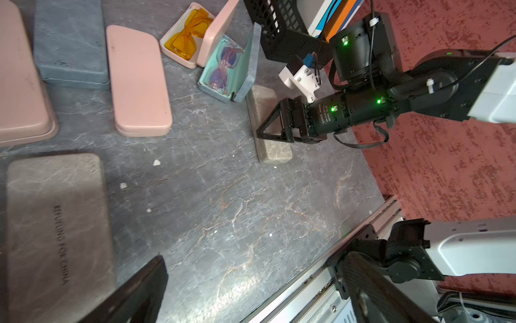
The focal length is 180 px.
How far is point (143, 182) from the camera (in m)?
0.248
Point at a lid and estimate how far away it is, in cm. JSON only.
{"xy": [217, 28], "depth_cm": 30.3}
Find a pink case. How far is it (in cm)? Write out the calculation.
Pixel: (137, 74)
Edges: (133, 29), (145, 136)
Apparent span = sqrt((145 - 133)**2 + (136 - 29)**2) = 108 px
True span ~ 16.6 cm
Distance = focal length * true span / apparent span = 180 * 16.6 / 108 = 27.7 cm
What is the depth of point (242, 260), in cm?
28.2
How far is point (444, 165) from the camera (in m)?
0.507
